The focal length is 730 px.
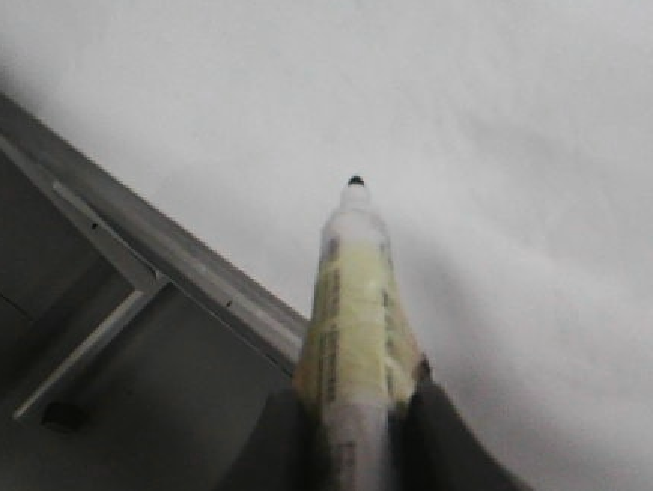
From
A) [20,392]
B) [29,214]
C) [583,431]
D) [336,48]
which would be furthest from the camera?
[20,392]

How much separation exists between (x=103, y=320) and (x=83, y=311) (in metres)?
0.038

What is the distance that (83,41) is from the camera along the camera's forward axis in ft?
1.129

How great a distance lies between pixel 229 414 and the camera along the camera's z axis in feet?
3.866

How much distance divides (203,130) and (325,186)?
0.217 ft

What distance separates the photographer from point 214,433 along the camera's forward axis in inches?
46.16

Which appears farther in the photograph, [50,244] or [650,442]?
[50,244]

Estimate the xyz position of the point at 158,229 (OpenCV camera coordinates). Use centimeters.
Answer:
(-7.6, -0.7, 33.7)

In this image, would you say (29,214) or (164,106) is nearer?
(164,106)

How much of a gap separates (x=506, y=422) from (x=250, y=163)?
5.41 inches

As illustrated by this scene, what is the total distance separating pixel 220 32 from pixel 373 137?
8.1cm

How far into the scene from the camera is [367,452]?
0.105 metres

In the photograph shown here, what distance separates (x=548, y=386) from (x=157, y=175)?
0.193 meters

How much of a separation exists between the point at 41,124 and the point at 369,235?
28.2cm

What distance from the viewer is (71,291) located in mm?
1250

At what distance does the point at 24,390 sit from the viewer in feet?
4.213

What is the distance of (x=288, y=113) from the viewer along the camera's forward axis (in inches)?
10.81

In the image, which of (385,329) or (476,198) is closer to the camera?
(385,329)

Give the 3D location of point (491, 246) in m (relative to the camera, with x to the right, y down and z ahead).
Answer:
(0.053, 0.000, 0.233)

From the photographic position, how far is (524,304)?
0.230 meters

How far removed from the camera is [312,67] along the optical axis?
0.861ft

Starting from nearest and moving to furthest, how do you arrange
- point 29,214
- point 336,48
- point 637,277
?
point 637,277
point 336,48
point 29,214

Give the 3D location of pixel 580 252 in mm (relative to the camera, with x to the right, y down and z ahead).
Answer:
(75, 2, 215)
